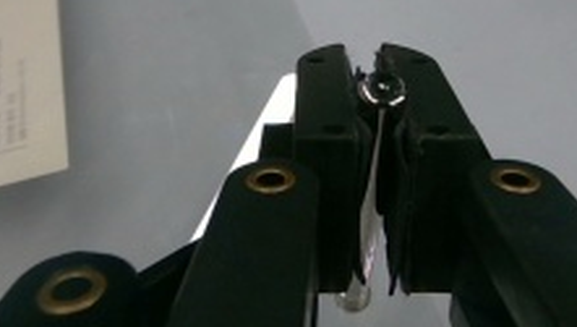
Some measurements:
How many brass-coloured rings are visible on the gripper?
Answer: Three rings
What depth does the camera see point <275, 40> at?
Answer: 20.5 cm
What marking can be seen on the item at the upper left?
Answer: It has faint, blurry grey marks that look like lines of print.
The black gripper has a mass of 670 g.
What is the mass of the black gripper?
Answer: The black gripper has a mass of 670 g.
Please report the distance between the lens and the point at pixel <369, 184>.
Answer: 9.2 cm
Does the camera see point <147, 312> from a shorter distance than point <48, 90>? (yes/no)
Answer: yes
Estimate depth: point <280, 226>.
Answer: 6.9 cm
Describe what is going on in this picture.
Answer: A black gripper holds a thin, shiny, rod-like object with a rounded end between its two jaws. Behind it is a plain grey surface, with part of a pale beige item at the upper left and a bright white shape partly hidden behind the gripper.
